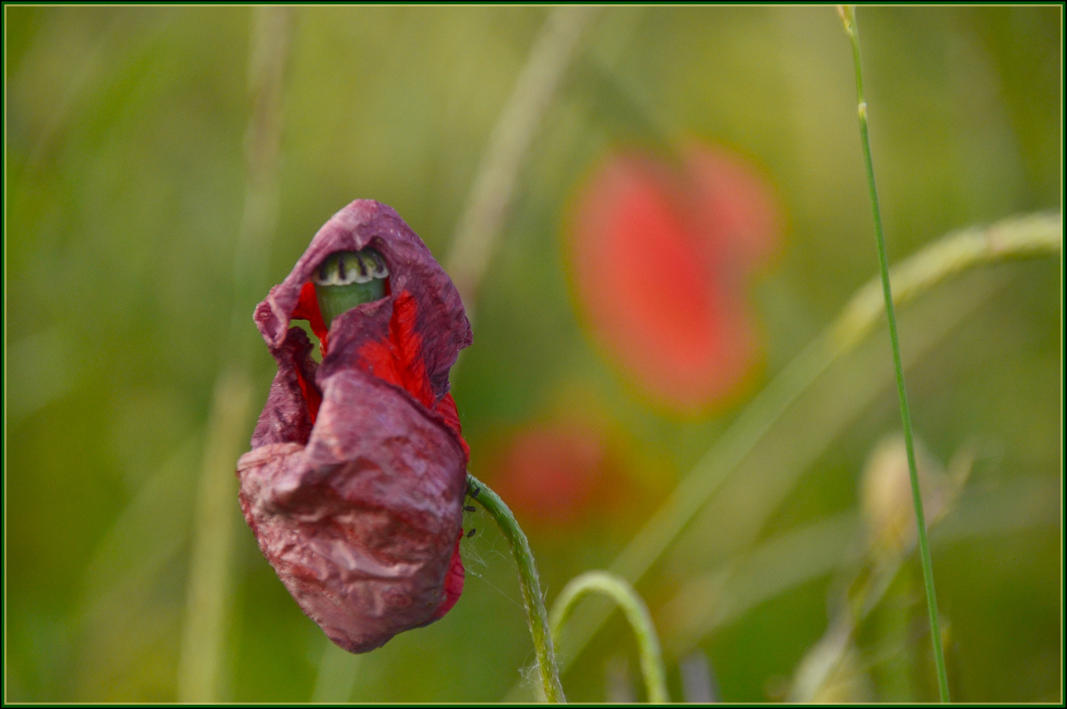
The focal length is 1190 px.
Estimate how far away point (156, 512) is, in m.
0.290
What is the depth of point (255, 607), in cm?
30.5
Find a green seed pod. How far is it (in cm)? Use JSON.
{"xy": [349, 281], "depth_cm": 10.9}
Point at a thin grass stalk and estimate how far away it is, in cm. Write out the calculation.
Position in the image: (232, 374)
Edge pixels: (194, 700), (274, 6)
Apparent span = √((274 − 194)² + (700 − 6)²) = 699 px
True span ≈ 11.5 cm
Distance = focal length × true span / apparent span = 1190 × 11.5 / 699 = 19.6 cm
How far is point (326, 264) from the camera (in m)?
0.108
